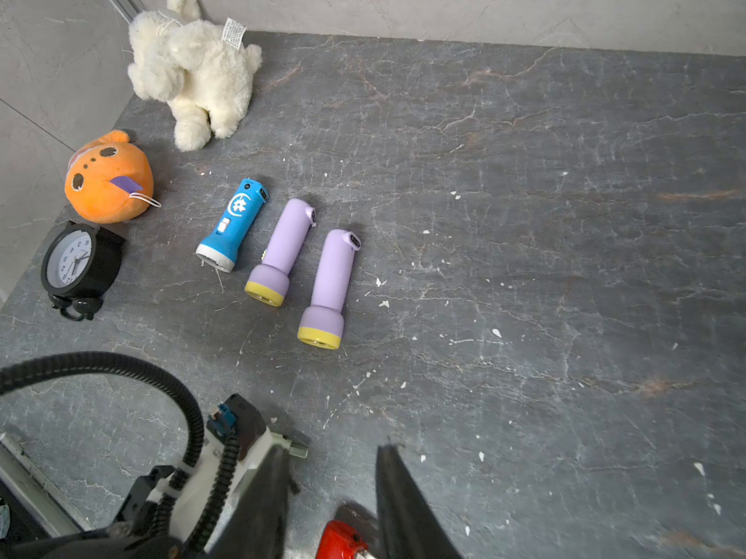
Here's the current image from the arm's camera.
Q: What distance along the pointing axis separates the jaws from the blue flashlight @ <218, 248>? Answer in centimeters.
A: 28.9
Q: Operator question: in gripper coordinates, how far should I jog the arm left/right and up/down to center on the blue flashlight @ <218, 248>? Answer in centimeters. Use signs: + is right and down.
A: (-14.2, 5.0)
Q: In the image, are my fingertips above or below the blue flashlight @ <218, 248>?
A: below
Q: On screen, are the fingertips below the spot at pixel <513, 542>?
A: no
